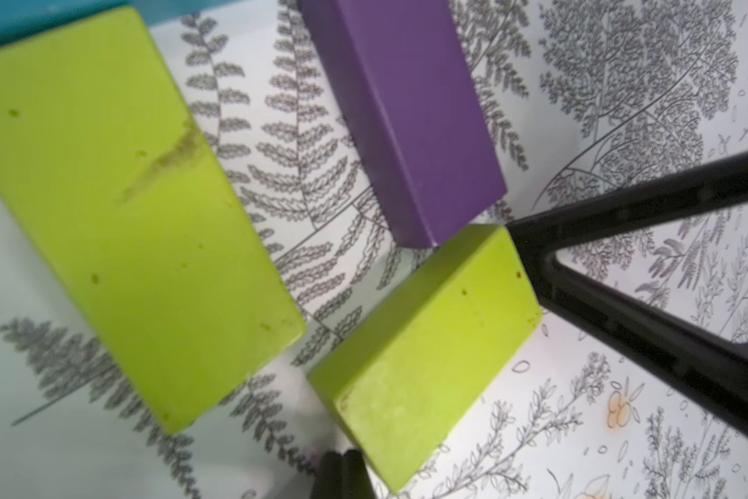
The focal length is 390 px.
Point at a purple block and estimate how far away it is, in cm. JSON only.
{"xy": [374, 6], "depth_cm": 8.0}
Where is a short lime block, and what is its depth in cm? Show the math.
Location: (405, 376)
Opposite edges: (350, 436), (521, 264)
Apparent size = √((521 - 350)² + (436 - 264)²) = 243 px
Actual size ≈ 5.8 cm
Distance = focal length · actual size / apparent size = 390 · 5.8 / 243 = 9.3 cm
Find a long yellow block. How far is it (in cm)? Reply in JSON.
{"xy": [64, 110], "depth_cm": 5.7}
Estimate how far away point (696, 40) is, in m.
0.17
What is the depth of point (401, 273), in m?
0.10
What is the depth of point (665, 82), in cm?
15.9
